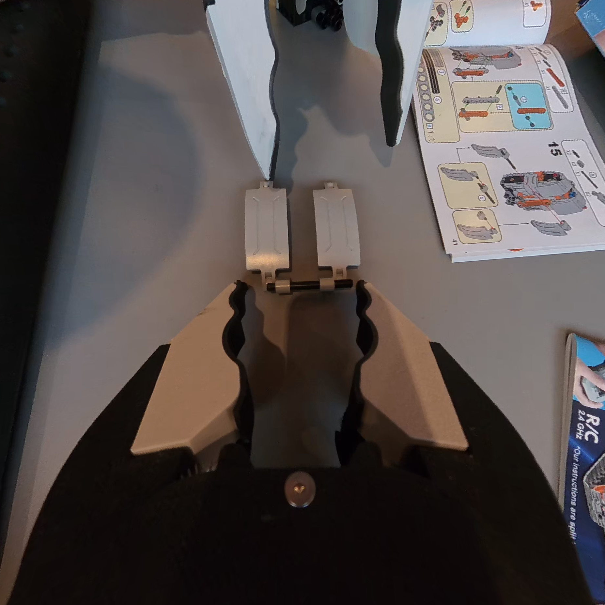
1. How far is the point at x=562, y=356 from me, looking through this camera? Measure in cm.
14.5 centimetres
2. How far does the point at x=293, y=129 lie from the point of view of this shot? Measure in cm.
19.1 centimetres
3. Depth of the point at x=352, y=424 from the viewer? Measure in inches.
5.2 inches
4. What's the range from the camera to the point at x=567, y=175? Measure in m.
0.180 metres
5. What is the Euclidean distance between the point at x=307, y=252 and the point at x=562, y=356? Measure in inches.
6.1 inches
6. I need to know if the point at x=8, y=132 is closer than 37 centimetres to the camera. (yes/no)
yes
